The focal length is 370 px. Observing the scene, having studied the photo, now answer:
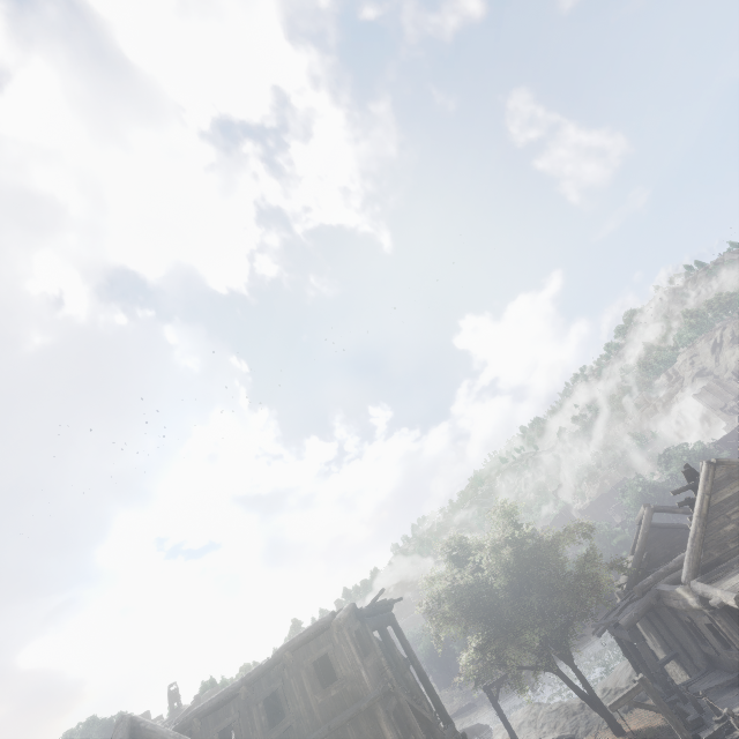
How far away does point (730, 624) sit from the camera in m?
12.8

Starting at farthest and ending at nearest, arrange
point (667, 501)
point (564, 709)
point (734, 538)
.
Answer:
point (667, 501) > point (564, 709) > point (734, 538)

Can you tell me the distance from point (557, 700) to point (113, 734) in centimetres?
4732

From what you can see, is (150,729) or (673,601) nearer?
(150,729)

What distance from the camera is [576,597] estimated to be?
21.6 metres

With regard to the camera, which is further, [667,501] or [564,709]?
[667,501]

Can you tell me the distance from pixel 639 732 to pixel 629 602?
7.82 meters

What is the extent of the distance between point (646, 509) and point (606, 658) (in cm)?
3193

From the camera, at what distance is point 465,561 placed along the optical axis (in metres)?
27.2

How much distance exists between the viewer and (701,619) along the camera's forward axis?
14.2m

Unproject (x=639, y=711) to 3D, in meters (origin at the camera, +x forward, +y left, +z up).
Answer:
(23.08, -16.84, -21.38)

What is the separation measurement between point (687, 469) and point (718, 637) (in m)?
6.31

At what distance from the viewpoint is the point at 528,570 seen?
23.1 metres

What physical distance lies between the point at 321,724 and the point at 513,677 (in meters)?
15.8

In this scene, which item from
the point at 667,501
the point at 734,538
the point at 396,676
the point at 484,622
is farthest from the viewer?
the point at 667,501

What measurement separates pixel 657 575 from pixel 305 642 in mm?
17408

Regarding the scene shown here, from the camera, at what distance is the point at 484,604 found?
73.0ft

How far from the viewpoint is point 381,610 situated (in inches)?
720

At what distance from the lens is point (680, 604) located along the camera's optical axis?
15.4m

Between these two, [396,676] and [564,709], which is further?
[564,709]

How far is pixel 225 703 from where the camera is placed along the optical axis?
14.5 m

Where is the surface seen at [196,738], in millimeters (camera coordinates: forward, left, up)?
(14234, 6650, -14212)

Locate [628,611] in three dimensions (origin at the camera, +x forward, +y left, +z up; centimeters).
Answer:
(1802, -1264, -1179)
